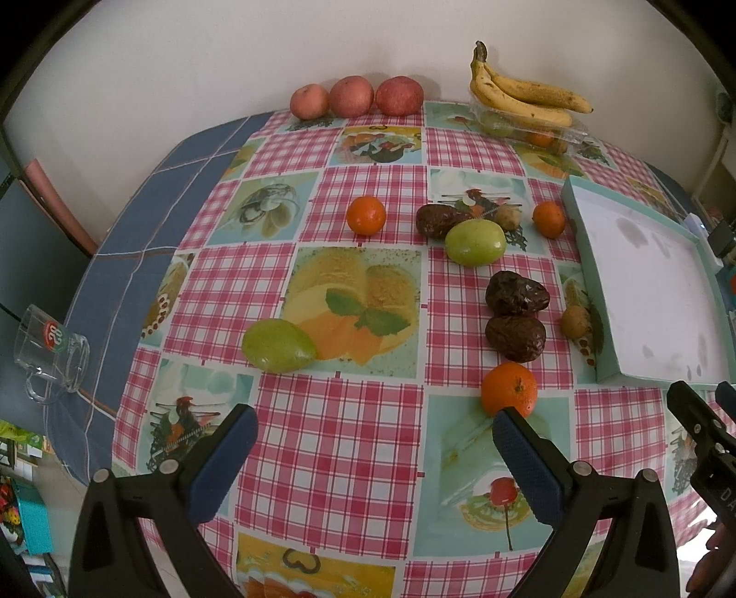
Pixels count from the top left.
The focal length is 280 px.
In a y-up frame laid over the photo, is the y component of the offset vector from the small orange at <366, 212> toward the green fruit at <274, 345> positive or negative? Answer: negative
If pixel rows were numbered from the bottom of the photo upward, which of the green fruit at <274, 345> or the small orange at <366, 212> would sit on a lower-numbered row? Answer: the green fruit
